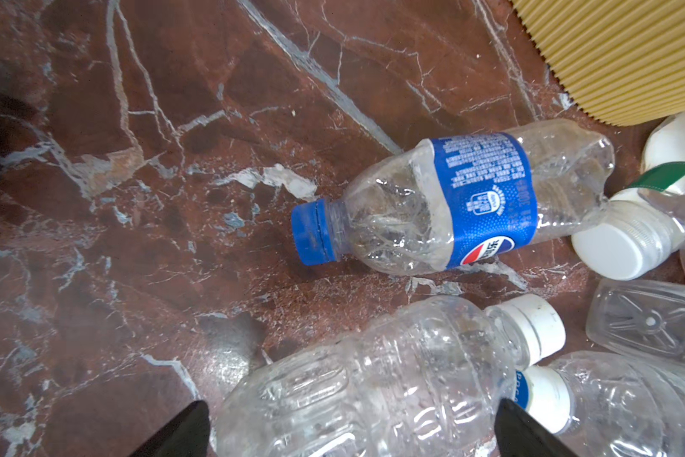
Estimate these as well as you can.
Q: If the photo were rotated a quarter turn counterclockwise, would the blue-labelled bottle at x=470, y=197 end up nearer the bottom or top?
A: top
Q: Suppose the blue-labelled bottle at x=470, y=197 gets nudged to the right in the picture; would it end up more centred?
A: no
